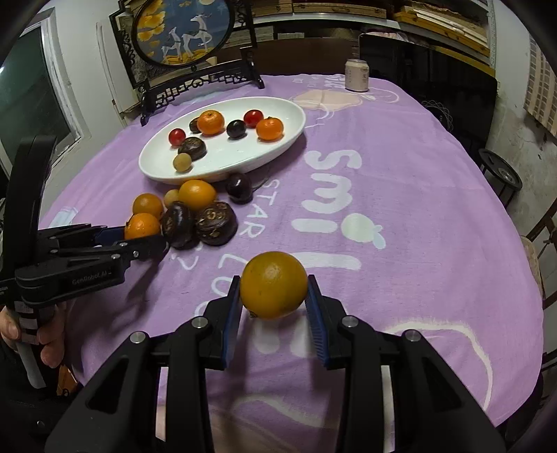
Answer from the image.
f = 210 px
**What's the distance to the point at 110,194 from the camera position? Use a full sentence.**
Looking through the camera, the point at 110,194 is about 26.4 cm away.

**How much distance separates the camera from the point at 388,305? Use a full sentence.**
From the viewpoint of this photo, the point at 388,305 is 13.0 cm away.

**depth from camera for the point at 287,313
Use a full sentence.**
Along the camera's viewing axis, the point at 287,313 is 10.5 cm out.

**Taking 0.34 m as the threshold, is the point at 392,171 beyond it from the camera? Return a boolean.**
false

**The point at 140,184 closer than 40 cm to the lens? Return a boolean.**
true

